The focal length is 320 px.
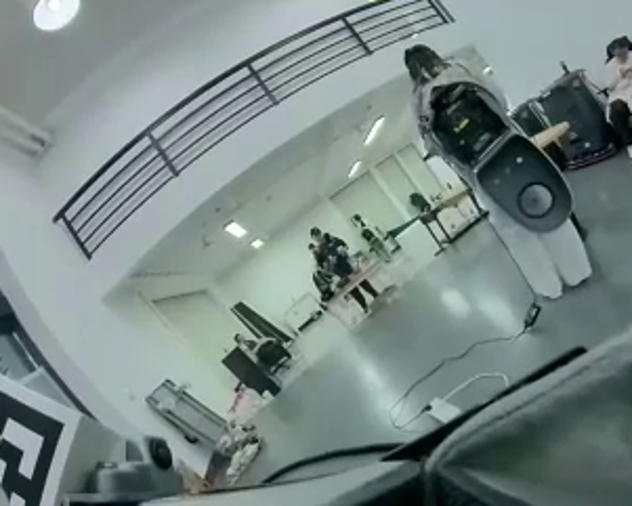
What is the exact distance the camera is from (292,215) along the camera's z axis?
6.89 m

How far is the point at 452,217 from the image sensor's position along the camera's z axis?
170.89 inches

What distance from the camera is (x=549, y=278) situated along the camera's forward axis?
1.33 meters

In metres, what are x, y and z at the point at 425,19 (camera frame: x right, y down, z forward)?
(1.397, -3.716, 4.362)

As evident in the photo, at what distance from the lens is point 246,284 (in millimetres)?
6791

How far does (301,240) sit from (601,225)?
5.69 metres

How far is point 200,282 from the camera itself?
256.59 inches

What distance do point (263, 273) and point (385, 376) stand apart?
16.190 ft

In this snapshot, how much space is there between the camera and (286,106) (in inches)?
163.73

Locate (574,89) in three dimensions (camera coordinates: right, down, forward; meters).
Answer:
(2.612, -1.978, 2.599)

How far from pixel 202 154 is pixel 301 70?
1.65 metres

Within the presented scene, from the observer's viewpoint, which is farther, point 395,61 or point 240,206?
point 240,206

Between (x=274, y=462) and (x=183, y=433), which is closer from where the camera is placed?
(x=274, y=462)

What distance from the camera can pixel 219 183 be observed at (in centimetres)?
405.3

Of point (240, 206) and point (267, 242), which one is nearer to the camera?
point (240, 206)

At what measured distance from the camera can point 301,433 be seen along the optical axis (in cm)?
236.7

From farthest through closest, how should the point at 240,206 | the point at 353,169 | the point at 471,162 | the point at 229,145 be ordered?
the point at 353,169, the point at 240,206, the point at 229,145, the point at 471,162

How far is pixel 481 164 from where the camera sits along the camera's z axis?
1053mm

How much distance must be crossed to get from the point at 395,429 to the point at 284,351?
425.9cm

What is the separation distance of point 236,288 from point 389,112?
4.45 m

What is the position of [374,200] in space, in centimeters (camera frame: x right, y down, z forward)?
(122.0, -115.0, 687.8)

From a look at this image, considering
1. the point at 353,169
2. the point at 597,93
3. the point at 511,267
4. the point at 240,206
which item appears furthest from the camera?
the point at 353,169

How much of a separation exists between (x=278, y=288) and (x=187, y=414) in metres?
3.68
